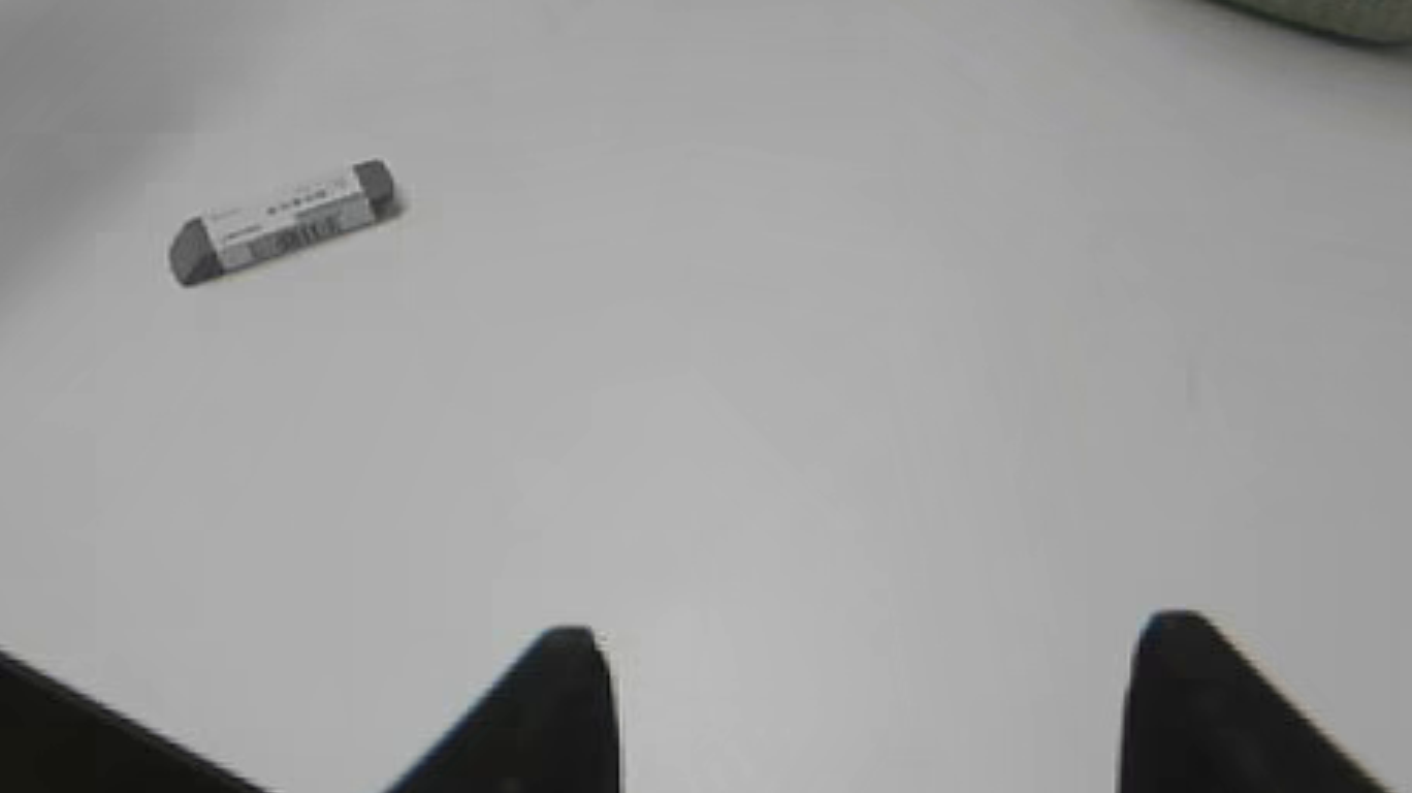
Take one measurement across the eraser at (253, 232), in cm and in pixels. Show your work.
Physical size ≈ 6.5 cm
Opposite edges: (167, 260), (394, 187)
Apparent size = √((394 - 167)² + (260 - 187)²) = 238 px
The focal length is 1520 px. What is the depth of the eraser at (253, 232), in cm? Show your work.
Depth = focal length × physical size / apparent size = 1520 × 6.5 / 238 = 41.5 cm
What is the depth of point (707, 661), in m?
0.377
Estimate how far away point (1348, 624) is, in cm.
39.1
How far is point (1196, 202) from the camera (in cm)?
47.1
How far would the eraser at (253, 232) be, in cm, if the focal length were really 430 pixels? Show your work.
Depth = focal length × physical size / apparent size = 430 × 6.5 / 238 = 11.7 cm
